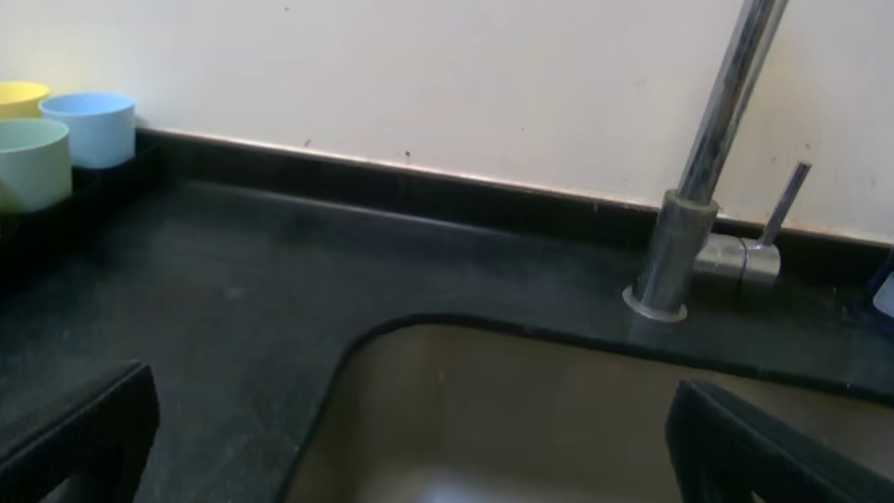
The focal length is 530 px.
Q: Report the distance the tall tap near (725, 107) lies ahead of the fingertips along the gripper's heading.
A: 26.5 cm
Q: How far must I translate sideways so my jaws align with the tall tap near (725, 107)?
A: 19.4 cm right
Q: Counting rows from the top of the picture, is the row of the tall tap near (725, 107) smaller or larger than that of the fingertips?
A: smaller
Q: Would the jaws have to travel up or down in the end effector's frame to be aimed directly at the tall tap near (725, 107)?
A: down
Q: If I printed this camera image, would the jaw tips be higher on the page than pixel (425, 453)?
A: yes
